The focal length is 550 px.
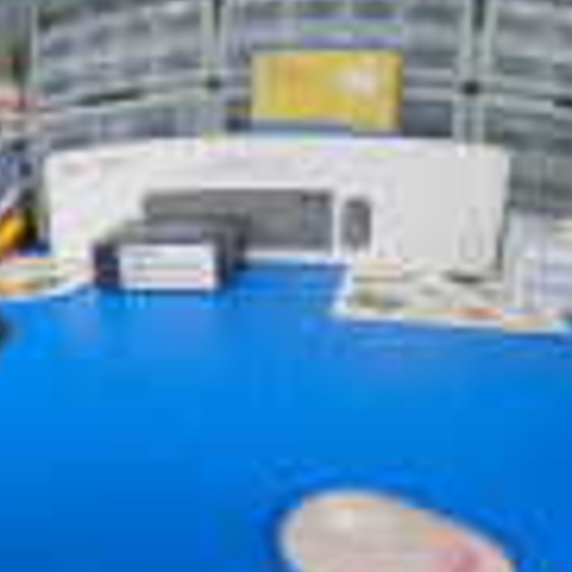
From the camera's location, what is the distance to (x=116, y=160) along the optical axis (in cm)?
61.5

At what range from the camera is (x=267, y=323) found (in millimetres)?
466

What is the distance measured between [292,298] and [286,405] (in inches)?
7.23

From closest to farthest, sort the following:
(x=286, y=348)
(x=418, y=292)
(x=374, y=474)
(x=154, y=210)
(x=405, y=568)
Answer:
(x=405, y=568)
(x=374, y=474)
(x=286, y=348)
(x=418, y=292)
(x=154, y=210)

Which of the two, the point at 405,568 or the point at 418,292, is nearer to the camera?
the point at 405,568

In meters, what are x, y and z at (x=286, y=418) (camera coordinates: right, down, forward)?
(-0.001, 0.080, 0.333)

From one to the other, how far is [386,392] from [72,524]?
214mm

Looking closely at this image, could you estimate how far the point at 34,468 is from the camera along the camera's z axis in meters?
0.295

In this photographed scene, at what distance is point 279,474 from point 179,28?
551 millimetres

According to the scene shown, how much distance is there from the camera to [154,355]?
422 millimetres

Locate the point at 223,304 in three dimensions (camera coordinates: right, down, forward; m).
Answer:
(-0.059, 0.016, 0.510)

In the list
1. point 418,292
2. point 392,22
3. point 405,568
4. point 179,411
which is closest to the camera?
point 405,568

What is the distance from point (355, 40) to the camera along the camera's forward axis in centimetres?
57.4

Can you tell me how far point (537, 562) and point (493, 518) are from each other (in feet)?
0.114

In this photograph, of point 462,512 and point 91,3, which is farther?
point 91,3

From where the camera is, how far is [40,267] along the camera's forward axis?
0.673m

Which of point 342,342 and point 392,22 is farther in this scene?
point 392,22

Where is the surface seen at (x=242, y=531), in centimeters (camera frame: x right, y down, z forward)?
(-2.4, 11.4, 24.3)

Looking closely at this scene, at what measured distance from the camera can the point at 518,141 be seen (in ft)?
1.847

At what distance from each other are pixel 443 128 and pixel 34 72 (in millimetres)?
558

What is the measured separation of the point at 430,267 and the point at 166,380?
0.313m

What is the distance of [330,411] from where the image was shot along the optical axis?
336 millimetres

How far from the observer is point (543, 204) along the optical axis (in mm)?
581
